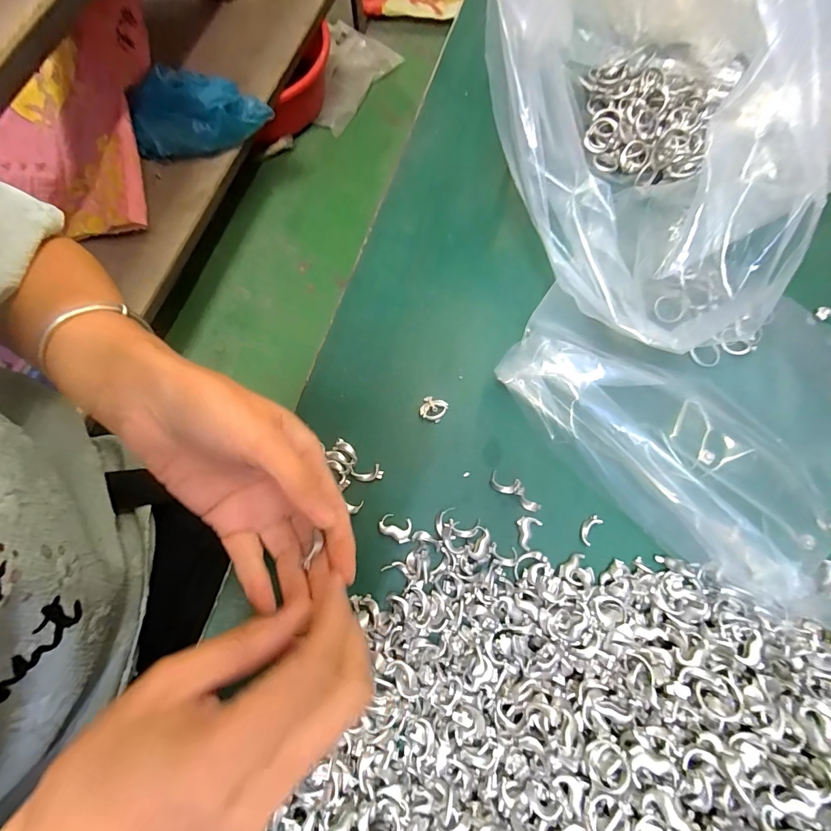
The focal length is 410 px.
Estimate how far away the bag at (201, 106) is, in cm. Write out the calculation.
Edge pixels: (129, 112), (273, 112)
Real size ≈ 30.4 cm
Size in pixels = 273 - 129 = 144 px
Distance = focal length * real size / size in pixels = 410 * 30.4 / 144 = 86.6 cm
